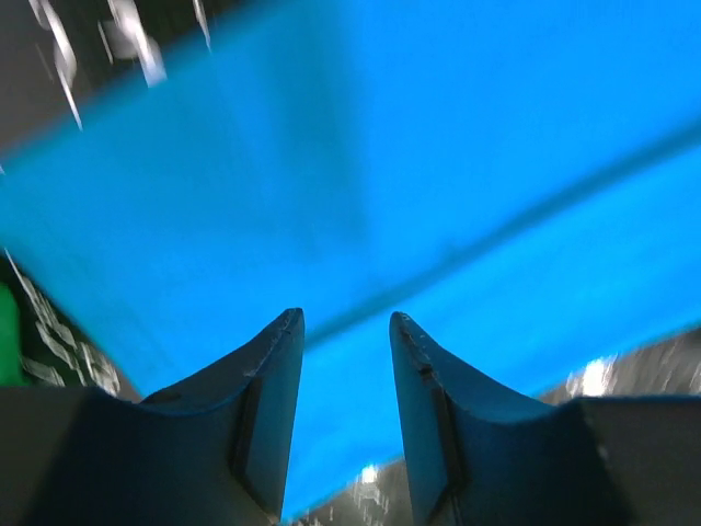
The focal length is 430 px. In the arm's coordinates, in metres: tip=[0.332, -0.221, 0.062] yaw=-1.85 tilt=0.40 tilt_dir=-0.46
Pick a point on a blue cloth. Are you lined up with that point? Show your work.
Blue cloth: at (480, 170)
Going straight down, the gripper lands at: (340, 262)
Gap right in the picture: about 0.057 m
Gap up in the picture: about 0.041 m
Picture right, in the arm's axes = (cos(yaw), sin(yaw)) = (cos(-1.85), sin(-1.85)) = (-0.276, -0.961)
Picture up, in the arm's axes = (-sin(yaw), cos(yaw)) = (0.961, -0.276)
Move = gap right * picture right + gap up * picture up = 0.057 * (-0.276, -0.961) + 0.041 * (0.961, -0.276) = (0.024, -0.066) m
Target = tip + move = (0.332, -0.221) + (0.024, -0.066) = (0.356, -0.287) m
Length of the move = sqrt(0.024^2 + (-0.066)^2) = 0.070 m
Lined up (within 0.02 m)? 0.070 >= 0.02, so no
